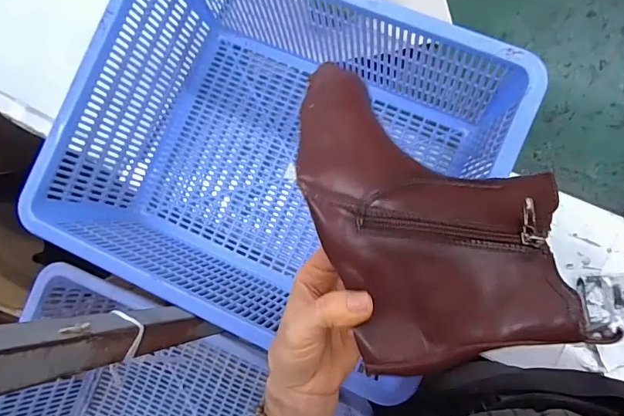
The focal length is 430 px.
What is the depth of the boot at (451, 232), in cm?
30.2
